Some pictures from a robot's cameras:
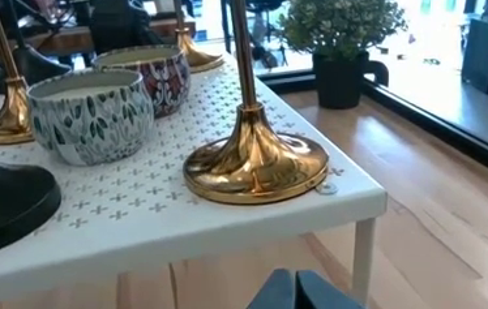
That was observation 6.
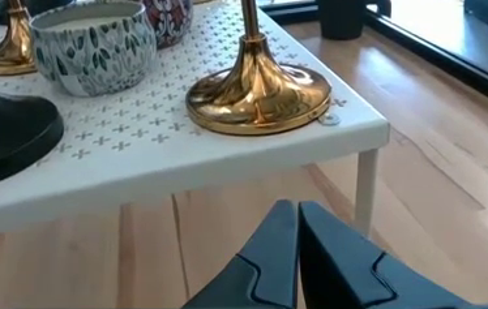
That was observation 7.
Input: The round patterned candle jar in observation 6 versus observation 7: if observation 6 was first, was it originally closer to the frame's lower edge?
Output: yes
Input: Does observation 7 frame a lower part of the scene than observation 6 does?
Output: yes
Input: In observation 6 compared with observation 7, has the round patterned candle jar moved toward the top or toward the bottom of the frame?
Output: toward the bottom
